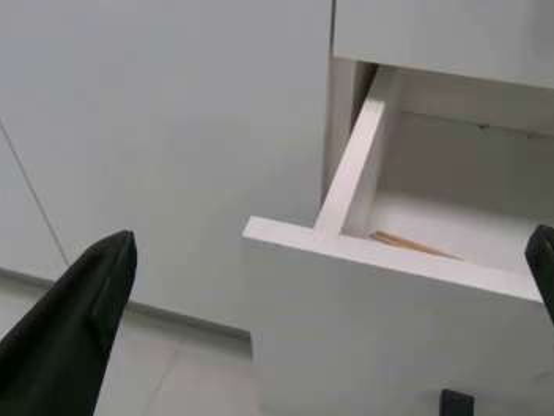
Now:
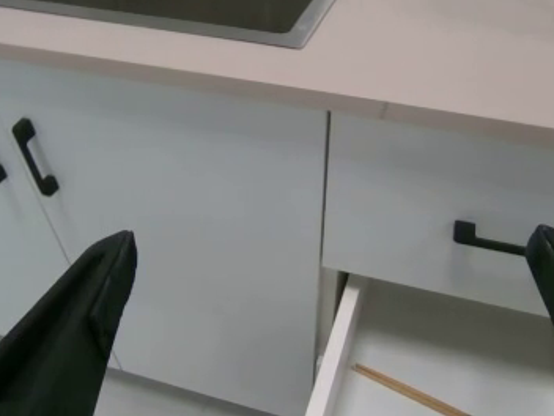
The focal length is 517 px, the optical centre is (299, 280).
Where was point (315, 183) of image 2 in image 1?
out of view
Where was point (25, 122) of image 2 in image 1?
out of view
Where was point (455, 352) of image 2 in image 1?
[510, 218]
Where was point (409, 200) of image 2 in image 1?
out of view
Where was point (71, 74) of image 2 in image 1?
out of view
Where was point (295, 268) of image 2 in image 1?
[294, 65]
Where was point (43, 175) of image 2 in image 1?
out of view
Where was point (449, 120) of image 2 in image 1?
out of view
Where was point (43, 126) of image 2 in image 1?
out of view
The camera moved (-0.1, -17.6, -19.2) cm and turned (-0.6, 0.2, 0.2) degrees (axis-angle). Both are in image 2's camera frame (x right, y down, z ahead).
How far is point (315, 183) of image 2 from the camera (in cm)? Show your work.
In image 1: out of view, so can't triangulate
Depth ≈ 53.3 cm
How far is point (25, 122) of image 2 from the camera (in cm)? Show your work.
In image 1: out of view, so can't triangulate
Depth ≈ 58.5 cm
